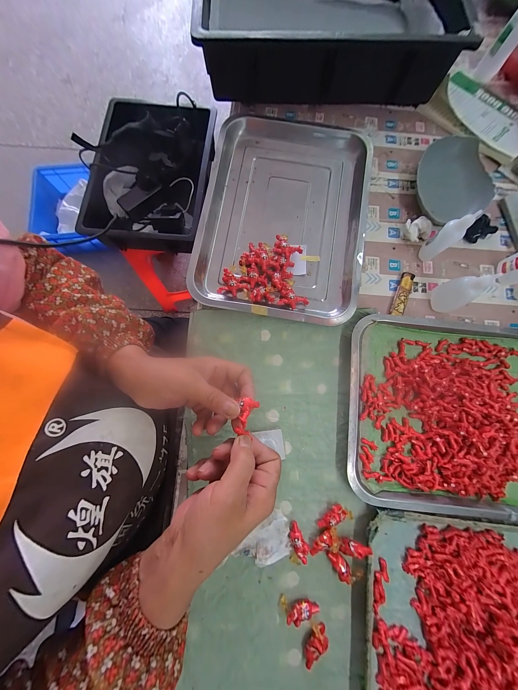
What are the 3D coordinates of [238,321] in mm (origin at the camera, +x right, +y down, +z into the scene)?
(-31, -36, 350)

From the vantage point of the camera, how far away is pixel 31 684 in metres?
0.19

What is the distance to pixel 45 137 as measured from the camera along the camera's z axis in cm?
128.2

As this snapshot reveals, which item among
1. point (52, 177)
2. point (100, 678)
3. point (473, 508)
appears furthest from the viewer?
point (52, 177)

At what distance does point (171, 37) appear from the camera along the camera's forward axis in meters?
1.54

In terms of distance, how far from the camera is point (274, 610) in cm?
28.7

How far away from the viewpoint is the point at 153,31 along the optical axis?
150.7 centimetres

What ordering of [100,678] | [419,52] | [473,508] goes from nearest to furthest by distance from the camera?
[100,678] < [473,508] < [419,52]

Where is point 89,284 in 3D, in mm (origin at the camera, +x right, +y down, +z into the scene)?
(-229, -81, 303)

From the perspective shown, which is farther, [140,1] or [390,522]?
[140,1]

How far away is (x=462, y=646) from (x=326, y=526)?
192 mm

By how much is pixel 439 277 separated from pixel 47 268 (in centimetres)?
56.6

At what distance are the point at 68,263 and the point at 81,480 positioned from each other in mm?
275

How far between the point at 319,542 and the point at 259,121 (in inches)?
25.76

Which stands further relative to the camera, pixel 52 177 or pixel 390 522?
pixel 52 177

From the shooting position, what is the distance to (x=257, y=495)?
0.21 metres

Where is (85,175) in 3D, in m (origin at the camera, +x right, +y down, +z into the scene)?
(-0.877, -0.857, 1.140)

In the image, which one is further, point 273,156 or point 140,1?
point 140,1

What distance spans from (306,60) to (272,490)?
0.62 m

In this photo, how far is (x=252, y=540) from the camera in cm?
29.9

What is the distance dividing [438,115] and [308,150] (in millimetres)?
254

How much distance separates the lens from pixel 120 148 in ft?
2.07

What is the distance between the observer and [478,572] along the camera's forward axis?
277mm
